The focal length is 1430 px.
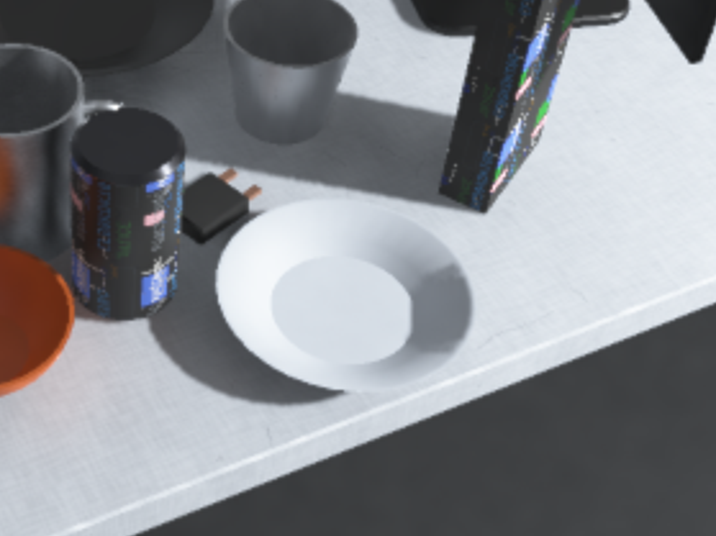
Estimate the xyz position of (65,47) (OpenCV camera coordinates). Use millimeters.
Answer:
(-216, -163, 1042)

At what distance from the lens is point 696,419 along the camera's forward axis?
1.979 m

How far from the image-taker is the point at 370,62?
1080 millimetres

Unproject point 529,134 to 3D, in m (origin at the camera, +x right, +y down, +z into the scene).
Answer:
(0.115, -0.091, 0.997)

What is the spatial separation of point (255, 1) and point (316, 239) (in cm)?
18.5

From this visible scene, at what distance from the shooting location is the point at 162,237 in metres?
0.830

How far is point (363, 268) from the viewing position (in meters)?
0.926

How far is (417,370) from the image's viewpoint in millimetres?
856

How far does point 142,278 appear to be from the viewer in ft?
2.771

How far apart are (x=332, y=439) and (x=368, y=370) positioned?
4.6 cm

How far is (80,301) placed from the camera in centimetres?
87.1

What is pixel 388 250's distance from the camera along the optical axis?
932 mm
